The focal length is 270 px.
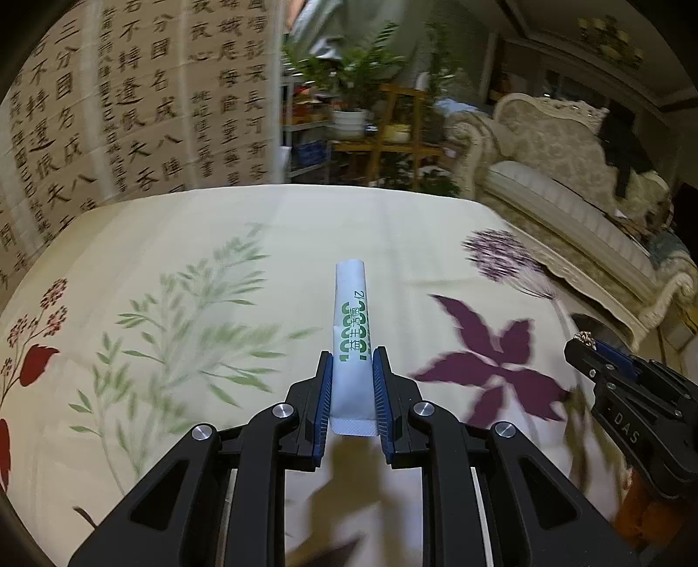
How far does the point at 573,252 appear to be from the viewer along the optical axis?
1.10 m

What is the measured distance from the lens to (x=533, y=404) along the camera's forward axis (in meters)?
0.15

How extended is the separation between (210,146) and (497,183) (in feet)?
4.55

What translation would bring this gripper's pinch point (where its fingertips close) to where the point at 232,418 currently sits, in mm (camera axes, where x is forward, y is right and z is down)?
(3, -70, 39)

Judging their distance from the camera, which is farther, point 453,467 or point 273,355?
point 273,355

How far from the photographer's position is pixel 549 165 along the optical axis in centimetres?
136.8

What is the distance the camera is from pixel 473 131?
1.19m

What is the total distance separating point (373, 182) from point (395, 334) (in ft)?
3.96

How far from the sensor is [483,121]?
1136mm

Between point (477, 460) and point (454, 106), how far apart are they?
2831 millimetres

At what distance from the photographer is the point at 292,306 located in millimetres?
199

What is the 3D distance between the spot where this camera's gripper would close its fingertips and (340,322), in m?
0.02

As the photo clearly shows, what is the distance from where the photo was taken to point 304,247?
252 millimetres

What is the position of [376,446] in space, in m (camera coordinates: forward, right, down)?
(0.132, 0.013, 0.086)

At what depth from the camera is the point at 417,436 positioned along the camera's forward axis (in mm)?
68

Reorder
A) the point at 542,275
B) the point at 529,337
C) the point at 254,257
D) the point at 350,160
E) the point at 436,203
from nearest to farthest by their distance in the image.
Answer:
1. the point at 529,337
2. the point at 254,257
3. the point at 542,275
4. the point at 436,203
5. the point at 350,160

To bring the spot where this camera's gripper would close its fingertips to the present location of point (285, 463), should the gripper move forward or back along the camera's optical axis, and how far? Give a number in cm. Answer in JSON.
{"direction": "back", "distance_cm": 6.8}

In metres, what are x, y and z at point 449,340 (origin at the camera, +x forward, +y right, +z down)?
(0.188, 0.072, 0.035)

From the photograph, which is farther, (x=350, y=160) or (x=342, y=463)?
(x=350, y=160)

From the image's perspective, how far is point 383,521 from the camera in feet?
0.33

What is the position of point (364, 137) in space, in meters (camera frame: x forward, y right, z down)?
(1.030, 0.055, -0.684)

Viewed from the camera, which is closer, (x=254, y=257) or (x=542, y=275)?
(x=254, y=257)

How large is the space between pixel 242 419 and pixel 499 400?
0.17 m

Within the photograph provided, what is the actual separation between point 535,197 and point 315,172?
1212mm

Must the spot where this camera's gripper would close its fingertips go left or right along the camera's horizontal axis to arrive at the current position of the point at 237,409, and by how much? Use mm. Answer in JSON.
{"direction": "left", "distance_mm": 68}

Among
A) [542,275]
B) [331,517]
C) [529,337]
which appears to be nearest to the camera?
[331,517]

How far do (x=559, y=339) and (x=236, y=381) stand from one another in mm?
268
